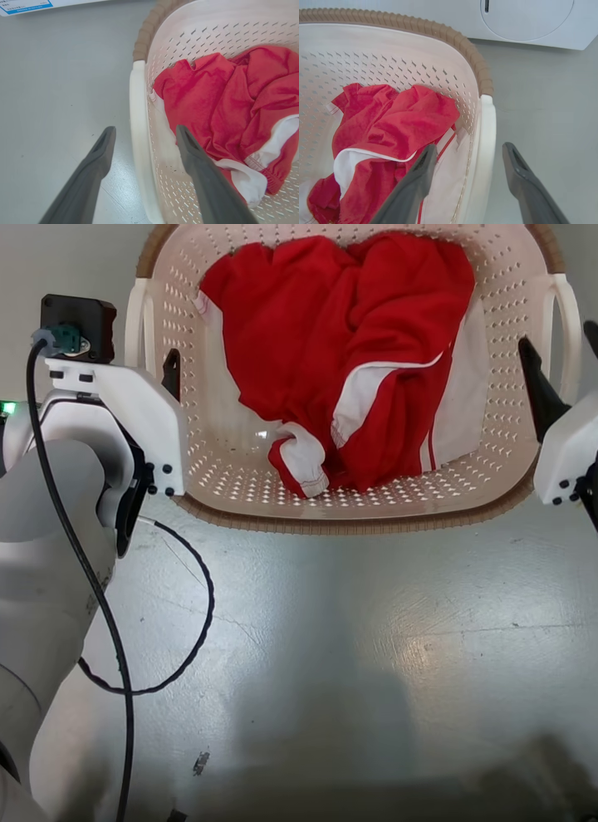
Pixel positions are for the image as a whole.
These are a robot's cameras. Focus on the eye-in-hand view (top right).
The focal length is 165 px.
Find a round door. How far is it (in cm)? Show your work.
Pixel: (527, 16)
Endpoints: (483, 20), (564, 20)
Size in the image = 564 − 483 = 81 px
Actual size ≈ 9.3 cm
Distance from the camera = focal length × actual size ÷ size in the image = 165 × 9.3 ÷ 81 = 18.9 cm
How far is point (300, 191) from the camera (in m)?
0.16
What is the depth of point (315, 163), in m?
0.24
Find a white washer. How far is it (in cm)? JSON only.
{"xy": [590, 27], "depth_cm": 18.3}
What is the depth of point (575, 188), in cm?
22.7
